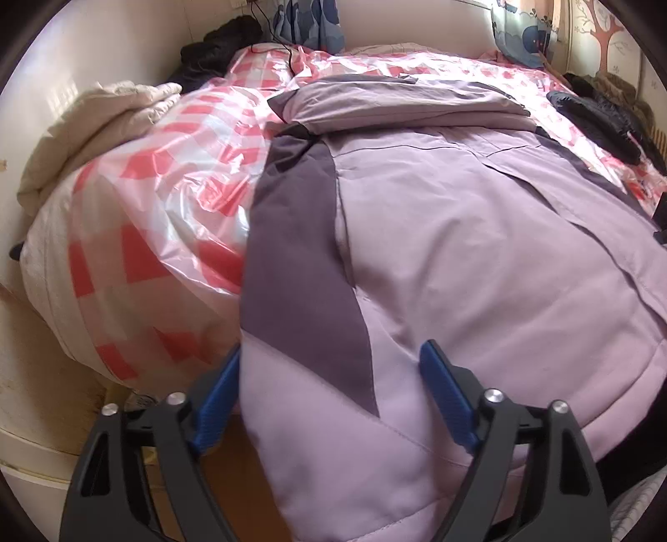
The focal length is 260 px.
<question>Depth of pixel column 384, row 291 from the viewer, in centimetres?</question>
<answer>15 cm.</answer>
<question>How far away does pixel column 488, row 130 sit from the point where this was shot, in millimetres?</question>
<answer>318 mm.</answer>
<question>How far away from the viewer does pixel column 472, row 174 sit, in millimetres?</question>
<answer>222 mm.</answer>
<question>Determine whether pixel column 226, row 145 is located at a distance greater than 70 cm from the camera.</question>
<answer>Nope.</answer>
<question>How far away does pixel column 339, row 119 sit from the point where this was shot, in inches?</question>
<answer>12 in.</answer>
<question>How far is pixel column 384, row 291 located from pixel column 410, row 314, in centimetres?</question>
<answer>2 cm.</answer>
